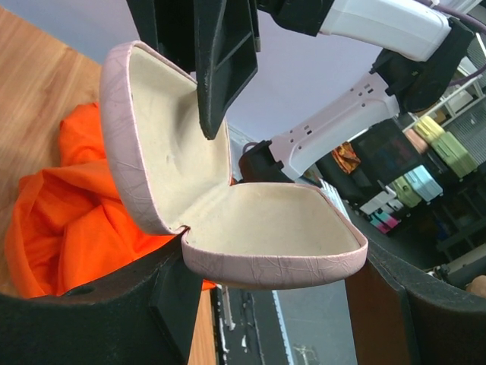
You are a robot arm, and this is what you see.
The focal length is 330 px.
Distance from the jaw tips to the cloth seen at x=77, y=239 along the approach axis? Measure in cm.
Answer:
7.7 centimeters
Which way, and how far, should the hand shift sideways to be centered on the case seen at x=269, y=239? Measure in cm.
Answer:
left: 0.2 centimeters
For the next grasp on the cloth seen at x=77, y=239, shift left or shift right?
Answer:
left
